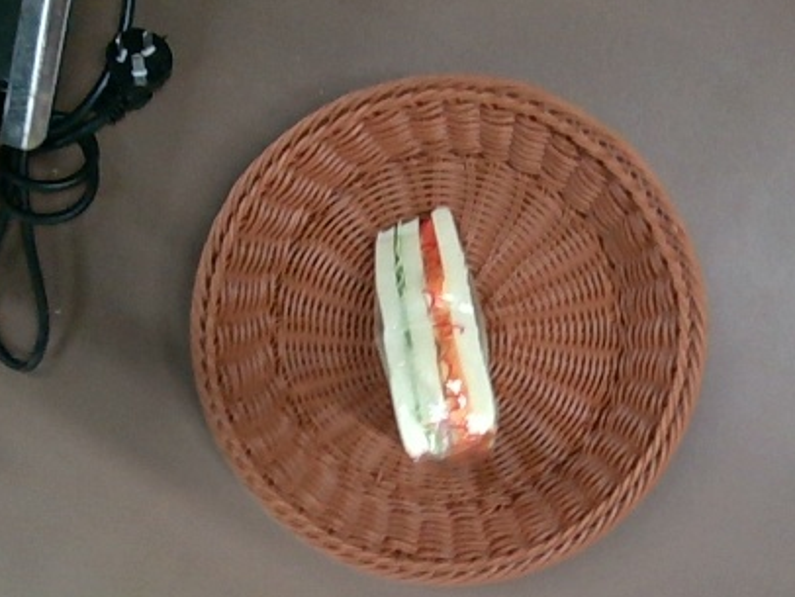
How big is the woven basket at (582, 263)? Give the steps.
Physical size ≈ 29.2 cm
Edges: (192, 329), (703, 329)
Size in the image = 703 − 192 = 511 px
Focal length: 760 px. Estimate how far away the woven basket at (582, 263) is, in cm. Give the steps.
Depth = focal length × physical size / size in the image = 760 × 29.2 / 511 = 43.4 cm
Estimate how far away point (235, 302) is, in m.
0.45
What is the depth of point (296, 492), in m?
0.47
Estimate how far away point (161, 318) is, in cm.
50.1
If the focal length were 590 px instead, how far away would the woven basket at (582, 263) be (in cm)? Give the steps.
Depth = focal length × physical size / size in the image = 590 × 29.2 / 511 = 33.7 cm
